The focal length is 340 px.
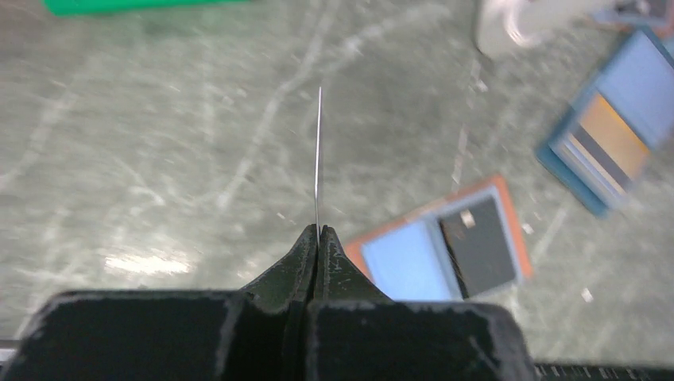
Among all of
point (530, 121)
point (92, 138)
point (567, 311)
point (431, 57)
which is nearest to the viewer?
point (92, 138)

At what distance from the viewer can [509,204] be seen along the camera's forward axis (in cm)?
31.6

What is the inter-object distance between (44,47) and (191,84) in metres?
0.099

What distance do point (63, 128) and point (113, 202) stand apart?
6.2cm

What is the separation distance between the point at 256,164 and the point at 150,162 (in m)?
0.079

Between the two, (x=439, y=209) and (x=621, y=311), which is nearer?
(x=439, y=209)

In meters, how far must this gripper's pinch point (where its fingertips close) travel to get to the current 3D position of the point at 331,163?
0.142

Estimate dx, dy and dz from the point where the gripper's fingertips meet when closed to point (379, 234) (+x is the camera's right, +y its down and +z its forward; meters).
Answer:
(0.044, 0.019, 0.150)

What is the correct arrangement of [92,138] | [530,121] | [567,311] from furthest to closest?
[567,311]
[530,121]
[92,138]

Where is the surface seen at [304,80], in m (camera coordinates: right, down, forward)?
(-0.026, -0.089, 0.273)

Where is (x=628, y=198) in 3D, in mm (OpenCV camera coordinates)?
(299, 6, 347)

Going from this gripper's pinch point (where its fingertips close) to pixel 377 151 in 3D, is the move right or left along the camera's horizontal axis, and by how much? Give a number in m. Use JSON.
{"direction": "right", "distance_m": 0.042}

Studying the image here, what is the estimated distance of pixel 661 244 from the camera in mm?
362

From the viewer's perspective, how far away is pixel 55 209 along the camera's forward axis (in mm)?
250

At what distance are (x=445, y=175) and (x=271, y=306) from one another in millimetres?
264

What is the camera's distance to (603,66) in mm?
320

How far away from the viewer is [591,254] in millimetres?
346

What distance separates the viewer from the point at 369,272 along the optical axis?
0.957 feet

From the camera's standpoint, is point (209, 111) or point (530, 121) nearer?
point (209, 111)

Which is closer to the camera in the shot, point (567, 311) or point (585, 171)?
point (585, 171)

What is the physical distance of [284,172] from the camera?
27.9 cm

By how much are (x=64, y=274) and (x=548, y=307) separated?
1.415ft

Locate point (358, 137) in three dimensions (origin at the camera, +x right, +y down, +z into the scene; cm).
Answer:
(1.8, -4.6, 28.7)

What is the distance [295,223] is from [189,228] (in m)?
0.083

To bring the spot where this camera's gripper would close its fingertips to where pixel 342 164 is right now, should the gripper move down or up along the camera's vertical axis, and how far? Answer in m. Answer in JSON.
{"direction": "up", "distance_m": 0.041}

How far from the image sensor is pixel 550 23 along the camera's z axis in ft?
0.744

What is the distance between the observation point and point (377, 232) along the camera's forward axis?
11.78 inches
